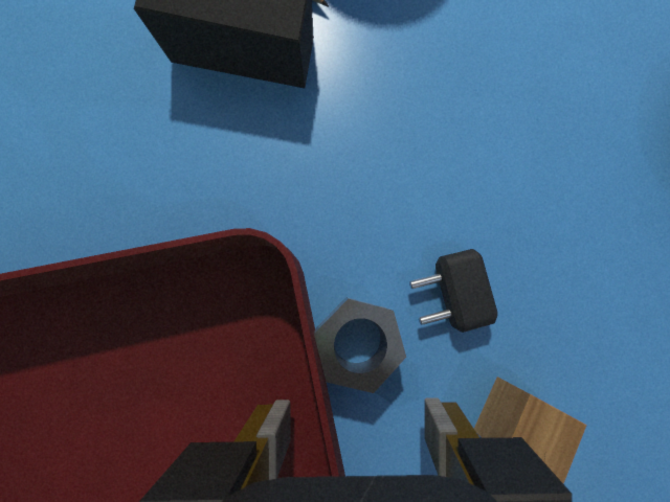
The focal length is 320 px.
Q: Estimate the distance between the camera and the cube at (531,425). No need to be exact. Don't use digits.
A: five inches
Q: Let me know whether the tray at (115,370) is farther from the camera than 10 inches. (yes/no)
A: no
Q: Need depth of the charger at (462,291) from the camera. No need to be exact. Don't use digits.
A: six inches
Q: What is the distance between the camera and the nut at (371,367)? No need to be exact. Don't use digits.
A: six inches
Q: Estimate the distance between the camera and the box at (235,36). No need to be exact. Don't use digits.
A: six inches
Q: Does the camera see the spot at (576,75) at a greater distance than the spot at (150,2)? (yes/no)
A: yes
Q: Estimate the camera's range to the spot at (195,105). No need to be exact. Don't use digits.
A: seven inches
